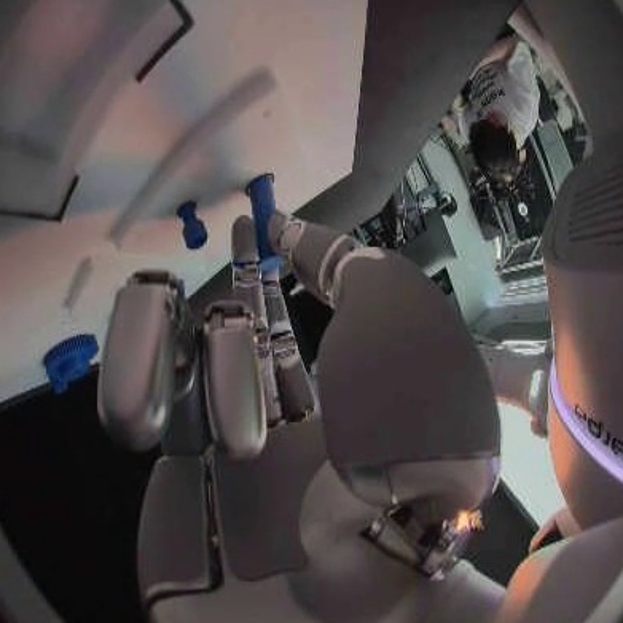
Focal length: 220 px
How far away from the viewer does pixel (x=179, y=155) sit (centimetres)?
About 7.5 cm
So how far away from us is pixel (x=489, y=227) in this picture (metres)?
About 2.268 m
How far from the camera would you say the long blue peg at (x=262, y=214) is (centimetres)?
About 12.4 cm
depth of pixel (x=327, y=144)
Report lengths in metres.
About 0.144 m
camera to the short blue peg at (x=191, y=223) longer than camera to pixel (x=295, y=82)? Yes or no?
Yes
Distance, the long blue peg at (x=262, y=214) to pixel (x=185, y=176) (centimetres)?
About 4.9 cm
